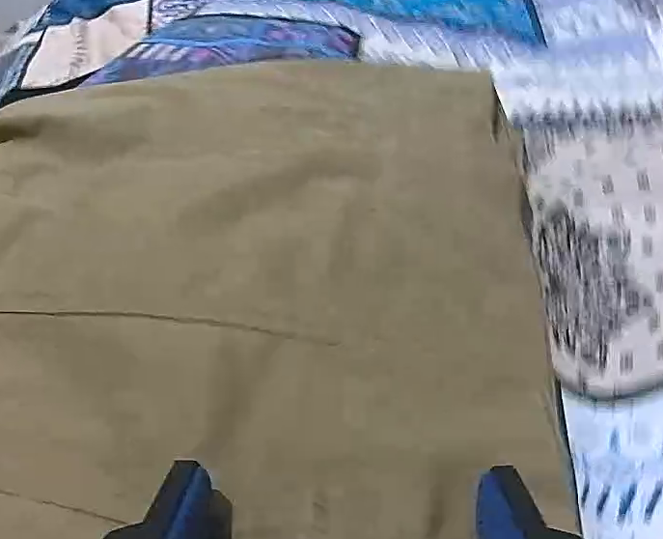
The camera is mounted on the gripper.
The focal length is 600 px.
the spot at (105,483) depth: 0.124 metres
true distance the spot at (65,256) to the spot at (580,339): 0.211 metres
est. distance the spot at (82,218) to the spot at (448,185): 0.146 metres
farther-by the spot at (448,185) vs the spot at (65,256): 0.061 metres
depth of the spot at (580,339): 0.248 metres
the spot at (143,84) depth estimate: 0.287 metres
